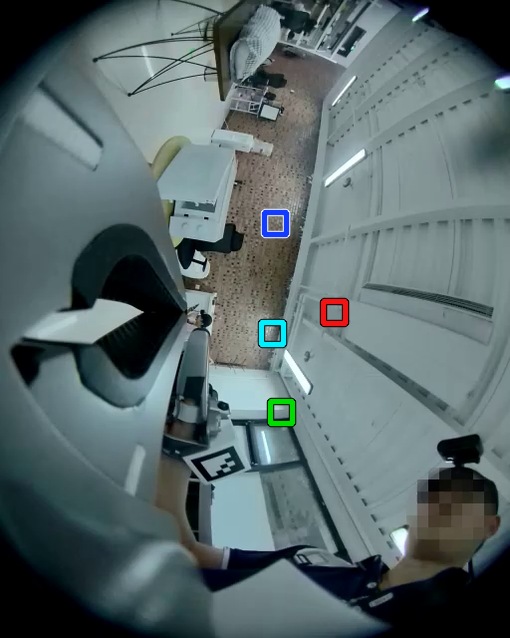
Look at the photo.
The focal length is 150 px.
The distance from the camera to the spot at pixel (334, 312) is 2.49 metres.
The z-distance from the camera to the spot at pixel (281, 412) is 2.78 metres.
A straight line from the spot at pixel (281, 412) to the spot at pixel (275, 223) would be 3.98 metres long.
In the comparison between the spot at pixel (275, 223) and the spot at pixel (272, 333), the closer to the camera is the spot at pixel (275, 223).
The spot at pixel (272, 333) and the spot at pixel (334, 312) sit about 1.61 metres from each other.
